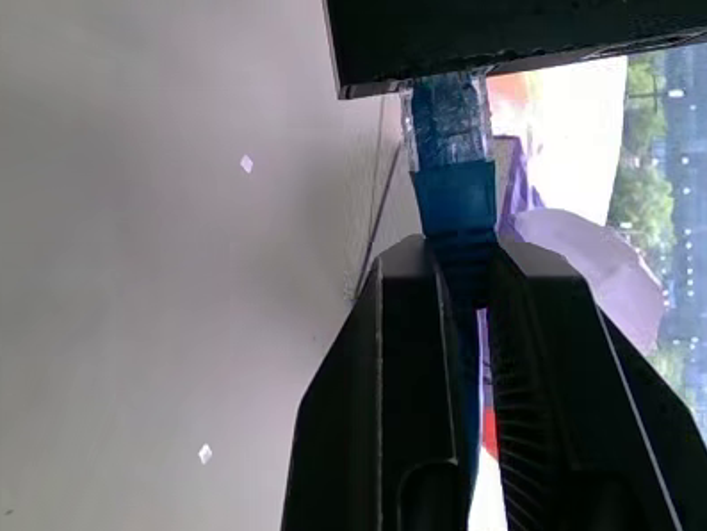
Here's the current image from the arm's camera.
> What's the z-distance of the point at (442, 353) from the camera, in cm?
7.0 centimeters
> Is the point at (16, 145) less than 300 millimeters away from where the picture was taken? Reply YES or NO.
YES
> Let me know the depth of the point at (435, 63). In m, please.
0.076 meters
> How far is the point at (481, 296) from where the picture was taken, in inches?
3.7 inches
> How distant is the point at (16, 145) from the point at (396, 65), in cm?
9.9 centimeters
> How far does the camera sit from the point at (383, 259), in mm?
88 millimeters
